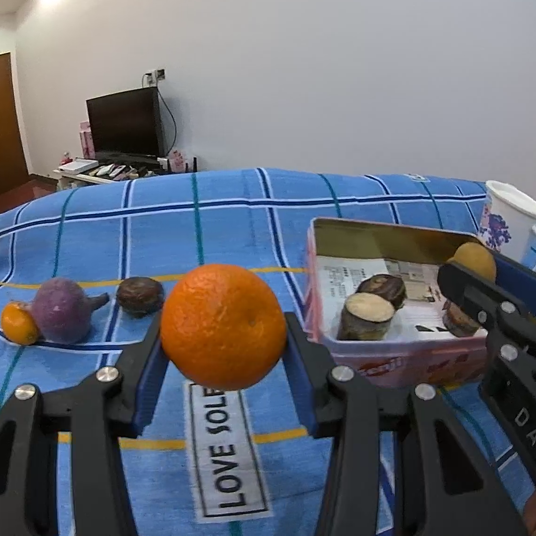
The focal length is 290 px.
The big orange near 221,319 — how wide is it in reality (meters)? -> approx. 0.043 m
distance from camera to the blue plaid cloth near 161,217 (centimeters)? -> approx. 29.6 cm
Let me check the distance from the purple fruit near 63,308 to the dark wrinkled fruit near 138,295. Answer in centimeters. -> approx. 6.0 cm
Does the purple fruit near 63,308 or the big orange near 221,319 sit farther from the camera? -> the purple fruit
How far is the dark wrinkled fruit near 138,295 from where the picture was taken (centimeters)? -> approx. 21.3 cm
